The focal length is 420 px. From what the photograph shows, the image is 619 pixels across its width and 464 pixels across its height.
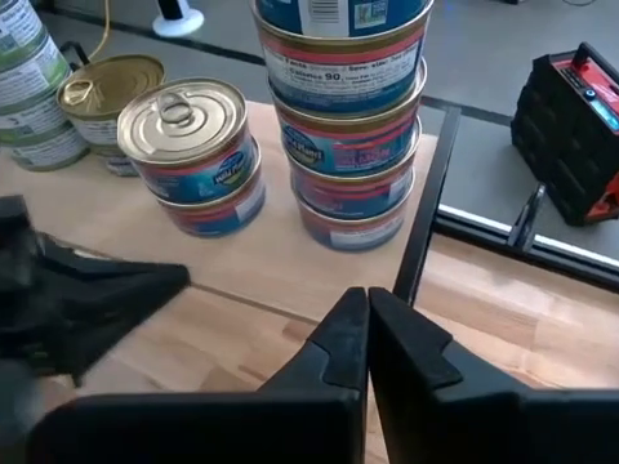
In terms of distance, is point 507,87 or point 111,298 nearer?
point 111,298

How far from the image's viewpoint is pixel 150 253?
1.075 feet

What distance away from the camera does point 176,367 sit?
422 millimetres

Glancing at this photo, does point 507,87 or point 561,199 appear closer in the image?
point 561,199

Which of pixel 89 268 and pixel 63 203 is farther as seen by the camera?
pixel 63 203

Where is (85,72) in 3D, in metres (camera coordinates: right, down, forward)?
(-0.187, -0.134, 0.359)

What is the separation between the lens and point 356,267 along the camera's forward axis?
0.299 meters

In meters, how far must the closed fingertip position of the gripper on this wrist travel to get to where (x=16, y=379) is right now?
0.150

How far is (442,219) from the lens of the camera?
490 mm

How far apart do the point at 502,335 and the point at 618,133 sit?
1102mm

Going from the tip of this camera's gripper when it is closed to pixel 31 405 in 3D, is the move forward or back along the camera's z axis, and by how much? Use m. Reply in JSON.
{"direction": "forward", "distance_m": 0.053}

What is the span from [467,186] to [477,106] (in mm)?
504

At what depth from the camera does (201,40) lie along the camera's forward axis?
2.430 metres

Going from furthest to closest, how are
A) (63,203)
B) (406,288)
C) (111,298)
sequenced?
(63,203) > (406,288) > (111,298)

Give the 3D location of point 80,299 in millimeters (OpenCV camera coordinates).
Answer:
(-115, 34, 215)

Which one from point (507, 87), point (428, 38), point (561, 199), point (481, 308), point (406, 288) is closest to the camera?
point (406, 288)

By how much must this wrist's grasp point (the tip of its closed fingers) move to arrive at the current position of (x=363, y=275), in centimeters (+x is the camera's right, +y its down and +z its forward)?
(2.2, 1.2, 18.7)

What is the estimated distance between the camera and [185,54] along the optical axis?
2.356m

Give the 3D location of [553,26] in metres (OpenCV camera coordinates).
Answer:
(1.339, -1.128, 2.200)

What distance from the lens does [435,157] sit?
334 millimetres

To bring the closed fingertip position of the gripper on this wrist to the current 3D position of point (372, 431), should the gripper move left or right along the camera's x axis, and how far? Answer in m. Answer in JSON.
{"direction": "right", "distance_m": 0.040}

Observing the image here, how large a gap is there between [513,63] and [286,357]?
2167 mm

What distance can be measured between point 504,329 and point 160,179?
349 millimetres

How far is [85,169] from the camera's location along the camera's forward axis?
38.9cm

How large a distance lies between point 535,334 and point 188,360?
1.144 ft

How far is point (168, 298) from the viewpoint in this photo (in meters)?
0.250

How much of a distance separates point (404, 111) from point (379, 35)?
5.5cm
